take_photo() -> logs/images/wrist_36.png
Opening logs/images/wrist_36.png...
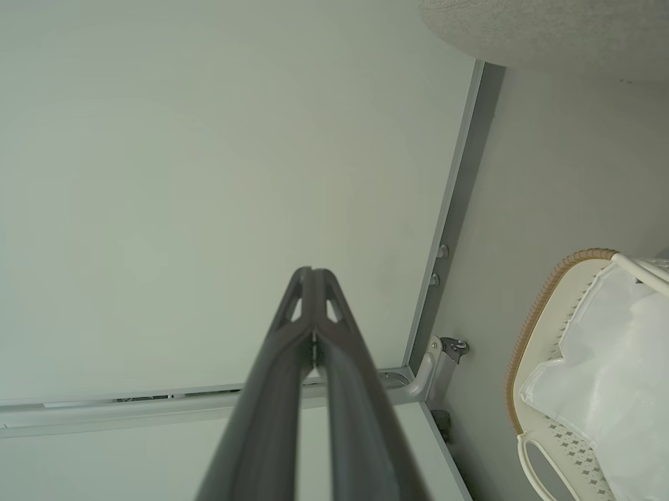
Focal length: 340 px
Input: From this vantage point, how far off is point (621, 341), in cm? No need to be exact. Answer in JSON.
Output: {"answer_cm": 43}
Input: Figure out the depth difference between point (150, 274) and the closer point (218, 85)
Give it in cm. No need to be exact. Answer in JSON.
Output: {"answer_cm": 13}
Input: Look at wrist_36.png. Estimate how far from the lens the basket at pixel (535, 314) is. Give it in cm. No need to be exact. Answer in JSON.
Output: {"answer_cm": 44}
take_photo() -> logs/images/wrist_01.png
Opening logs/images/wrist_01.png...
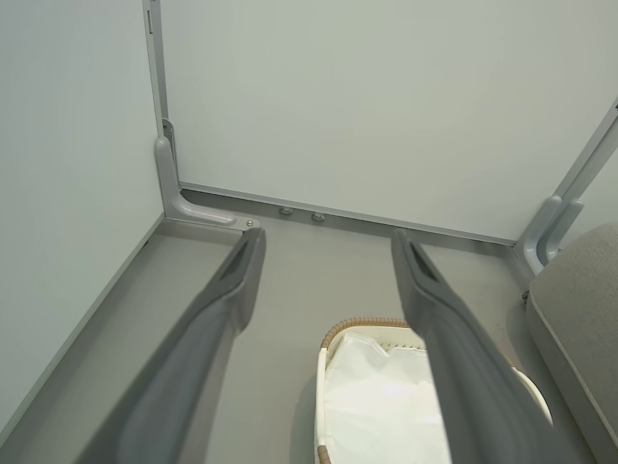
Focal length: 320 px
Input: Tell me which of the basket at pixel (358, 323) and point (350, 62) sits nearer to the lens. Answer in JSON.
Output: {"answer": "basket at pixel (358, 323)"}
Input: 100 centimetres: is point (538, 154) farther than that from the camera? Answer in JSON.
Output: {"answer": false}
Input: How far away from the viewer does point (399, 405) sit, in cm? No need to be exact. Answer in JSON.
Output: {"answer_cm": 48}
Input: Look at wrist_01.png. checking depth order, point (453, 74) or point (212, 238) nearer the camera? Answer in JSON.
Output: {"answer": "point (453, 74)"}
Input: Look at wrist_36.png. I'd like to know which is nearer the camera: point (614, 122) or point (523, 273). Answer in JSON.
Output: {"answer": "point (614, 122)"}
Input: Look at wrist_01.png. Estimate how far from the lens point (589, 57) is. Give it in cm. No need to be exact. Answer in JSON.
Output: {"answer_cm": 60}
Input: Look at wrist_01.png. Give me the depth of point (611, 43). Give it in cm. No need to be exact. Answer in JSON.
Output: {"answer_cm": 58}
